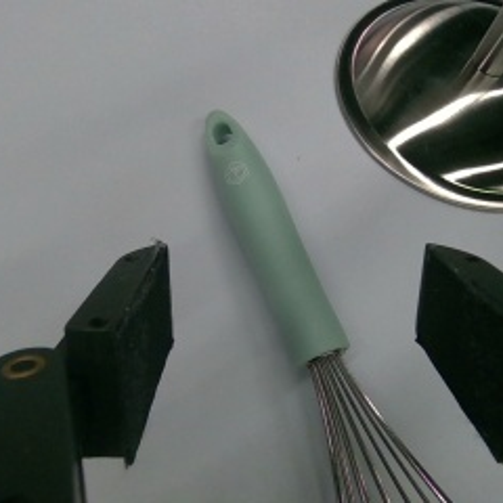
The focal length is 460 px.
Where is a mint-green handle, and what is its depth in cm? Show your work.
Position in the image: (260, 221)
Edge pixels: (243, 246), (293, 223)
Size in the image = √((293 − 243)² + (246 − 223)²) = 55 px
Physical size ≈ 2.2 cm
Depth = focal length × physical size / size in the image = 460 × 2.2 / 55 = 18.4 cm
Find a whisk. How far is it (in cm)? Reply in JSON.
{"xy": [378, 470], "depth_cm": 17.0}
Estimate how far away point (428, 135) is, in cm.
22.8
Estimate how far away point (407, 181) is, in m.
0.221
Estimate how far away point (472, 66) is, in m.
0.236
